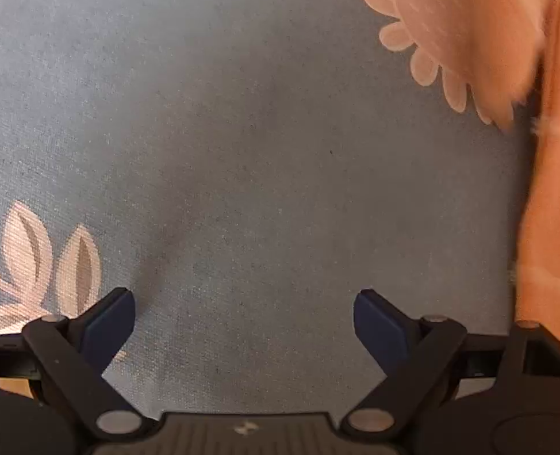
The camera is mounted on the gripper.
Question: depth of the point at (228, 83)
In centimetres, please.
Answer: 19 centimeters.

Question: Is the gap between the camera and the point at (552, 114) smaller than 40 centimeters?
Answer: Yes.

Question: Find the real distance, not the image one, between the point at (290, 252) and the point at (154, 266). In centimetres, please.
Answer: 6 centimeters.

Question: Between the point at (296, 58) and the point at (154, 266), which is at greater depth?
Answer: The point at (296, 58).

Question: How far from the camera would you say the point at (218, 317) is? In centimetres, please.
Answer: 17 centimeters.

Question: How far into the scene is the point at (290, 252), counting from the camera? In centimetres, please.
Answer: 19 centimeters.

